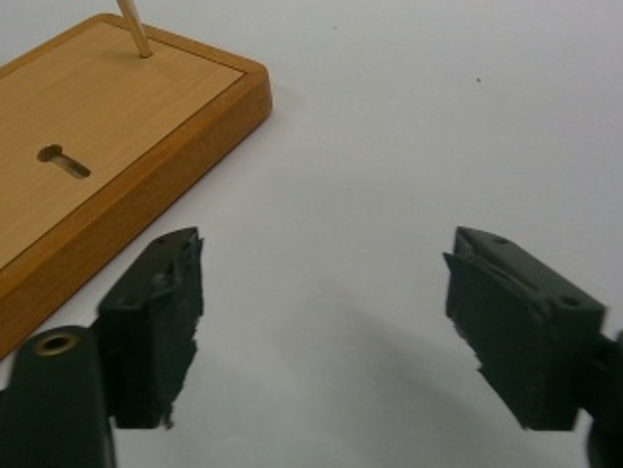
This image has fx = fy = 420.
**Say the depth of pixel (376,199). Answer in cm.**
16.1 cm.

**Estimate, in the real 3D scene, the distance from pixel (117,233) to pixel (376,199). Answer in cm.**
9.5 cm.

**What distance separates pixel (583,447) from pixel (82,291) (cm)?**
15.3 cm.

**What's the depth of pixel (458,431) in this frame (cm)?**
11.2 cm.

